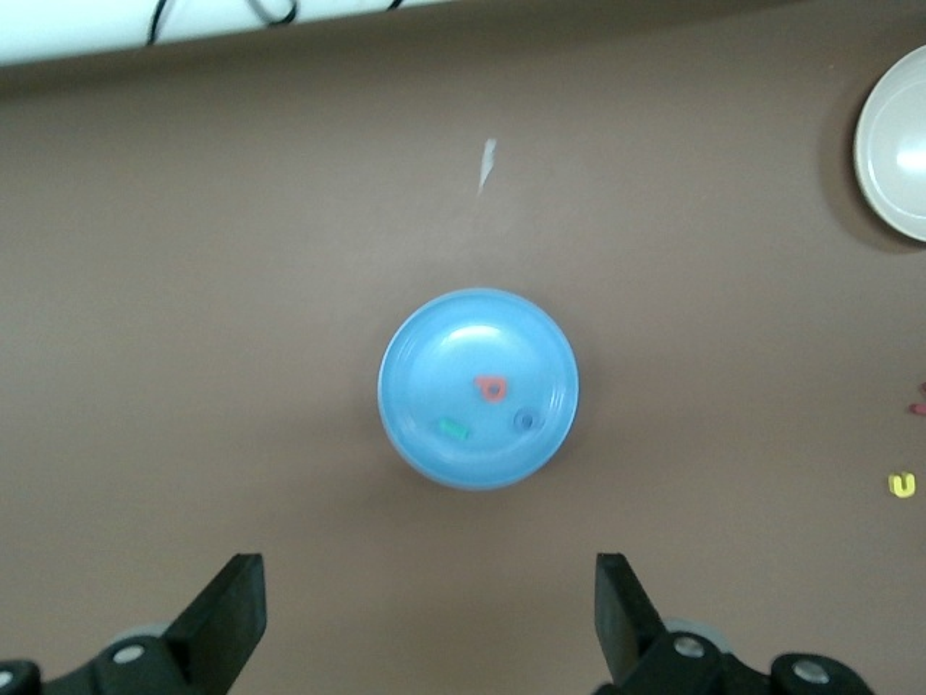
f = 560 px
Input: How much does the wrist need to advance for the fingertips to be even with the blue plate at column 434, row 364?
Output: 0.407 metres
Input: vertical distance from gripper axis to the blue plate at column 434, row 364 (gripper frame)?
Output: 0.016 metres up
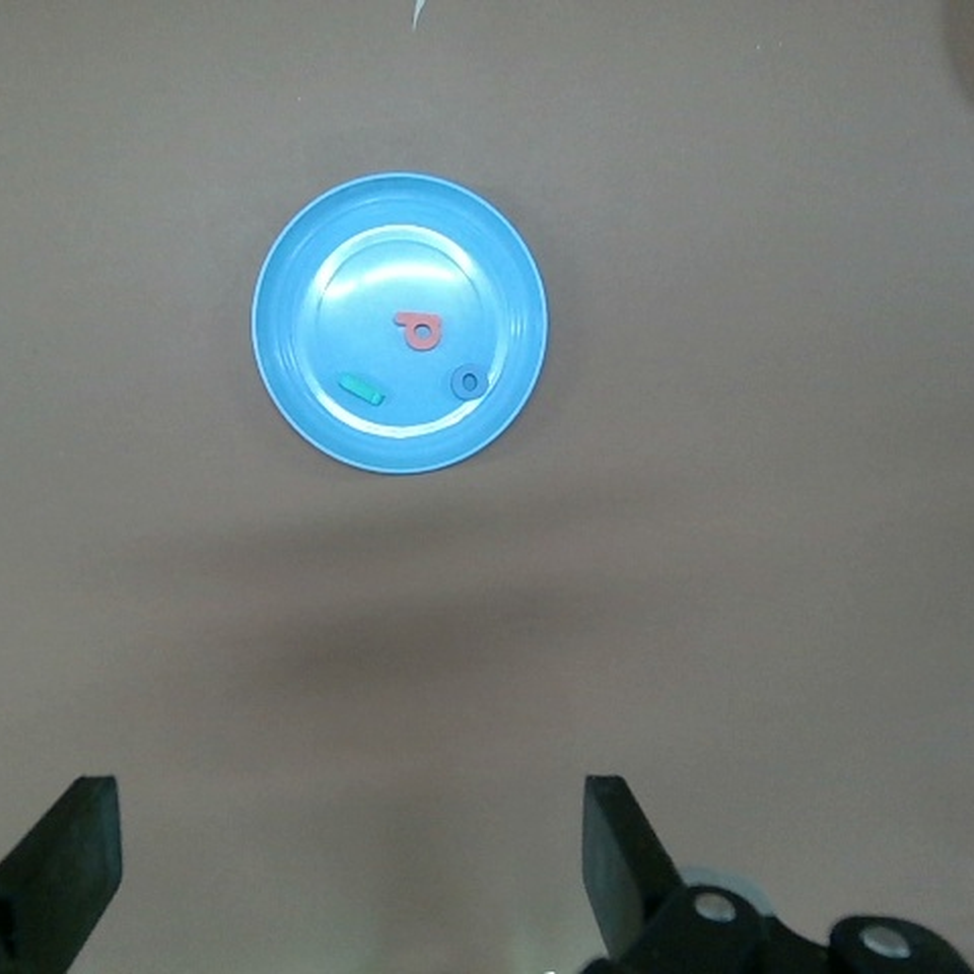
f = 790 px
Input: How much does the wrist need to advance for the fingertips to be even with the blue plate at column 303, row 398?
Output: 0.389 metres
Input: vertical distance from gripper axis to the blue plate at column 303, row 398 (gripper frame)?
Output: 0.096 metres up
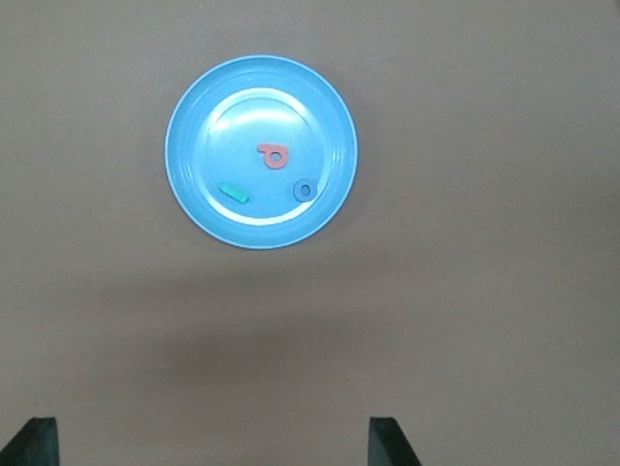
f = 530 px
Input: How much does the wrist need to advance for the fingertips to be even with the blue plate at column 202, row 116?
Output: 0.397 metres
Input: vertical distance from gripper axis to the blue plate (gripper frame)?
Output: 0.146 metres up
